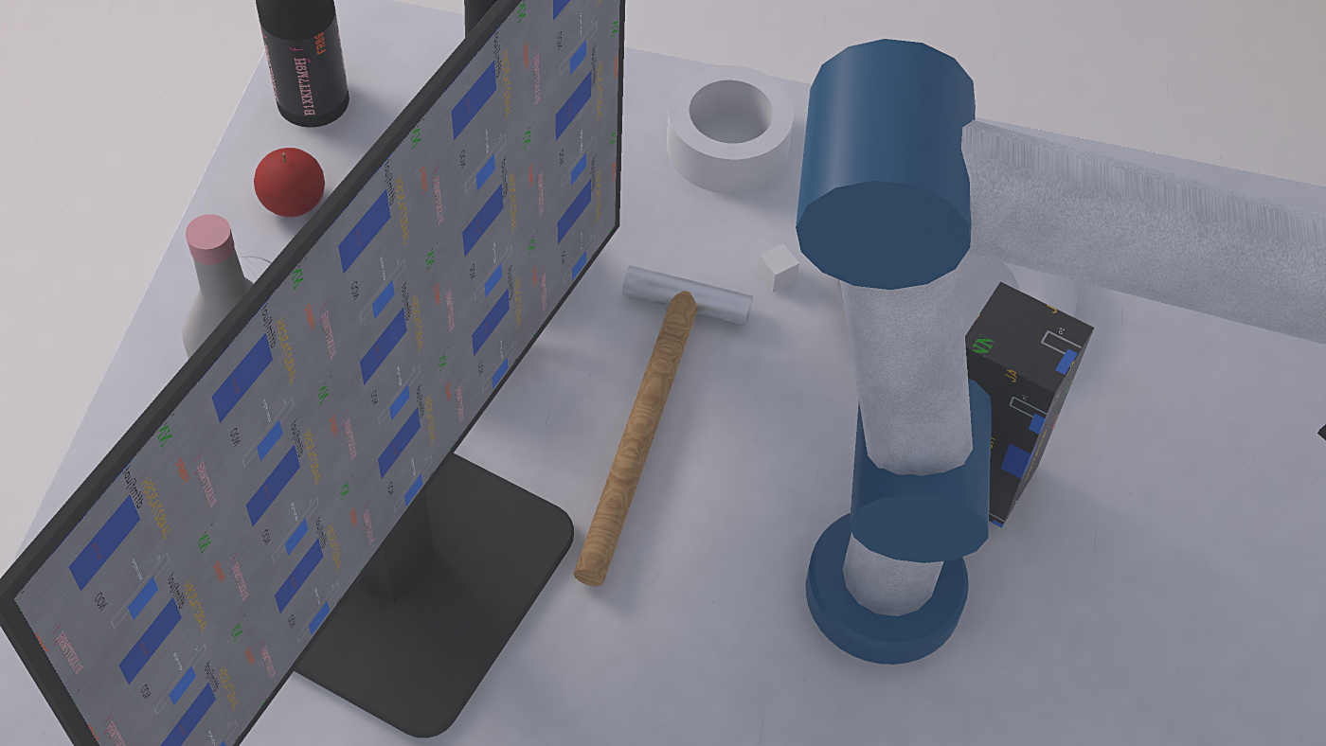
Range to the hammer located at (651, 400)? Roughly is fine. Don't use digits.
One hundred fifty centimetres
What's the camera's distance to the spot at (422, 559)? Roughly is fine. Don't use digits.
One hundred forty-two centimetres
Depth-wise, which is further back, the spot at (80, 166) or the monitor located at (347, 427)?
The spot at (80, 166)
quick q: the box located at (1021, 383) under 200 centimetres from the cam?
Yes
Give me the range from the camera to the spot at (880, 687). Roughly is fine. Don't use digits.
One hundred thirty-nine centimetres
What depth does the camera see the spot at (1245, 375) at? Roughly is fine. Don't use digits.
One hundred fifty-six centimetres
Which would the camera see as farther away: the spot at (792, 8) or the spot at (840, 562)?
The spot at (792, 8)
